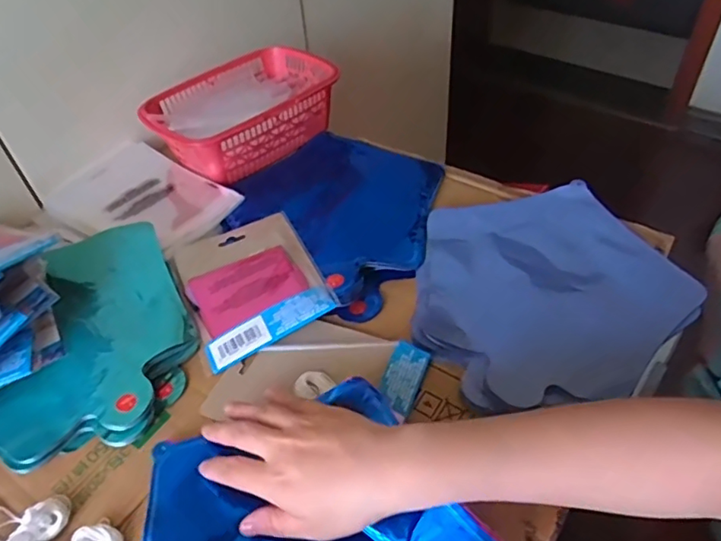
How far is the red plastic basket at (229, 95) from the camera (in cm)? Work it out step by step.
Endpoints: (170, 150), (339, 71)
Physical size: about 22.1 cm
Apparent size = sqrt((339 - 170)^2 + (150 - 71)^2) = 187 px
Focal length: about 570 px
Depth = focal length * physical size / apparent size = 570 * 22.1 / 187 = 67.4 cm
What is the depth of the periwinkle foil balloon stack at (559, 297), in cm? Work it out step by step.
Endpoints: (416, 295), (705, 295)
Physical size: about 25.4 cm
Apparent size = 705 - 416 = 289 px
Depth = focal length * physical size / apparent size = 570 * 25.4 / 289 = 50.1 cm
